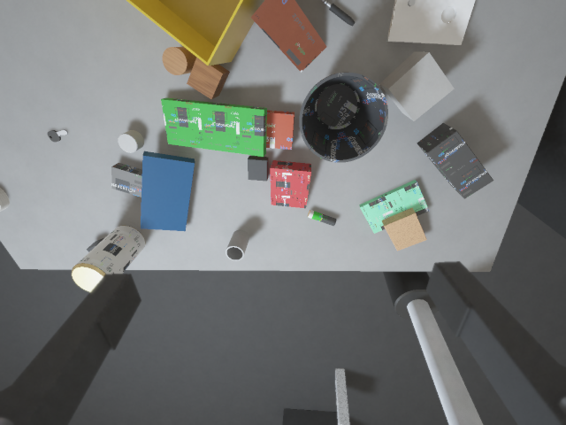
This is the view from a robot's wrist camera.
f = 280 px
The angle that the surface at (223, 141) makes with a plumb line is 82°.
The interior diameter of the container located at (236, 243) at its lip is 2.9cm.
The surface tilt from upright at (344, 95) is 90°.
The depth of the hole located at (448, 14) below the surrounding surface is 0.5cm.
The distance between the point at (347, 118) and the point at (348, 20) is 11.8cm.
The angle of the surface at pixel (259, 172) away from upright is 90°.
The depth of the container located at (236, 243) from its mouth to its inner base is 4.5cm.
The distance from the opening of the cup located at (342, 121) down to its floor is 9.6cm.
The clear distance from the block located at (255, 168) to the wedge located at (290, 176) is 0.6cm.
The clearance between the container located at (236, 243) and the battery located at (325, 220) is 12.2cm.
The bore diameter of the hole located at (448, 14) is 1.7cm.
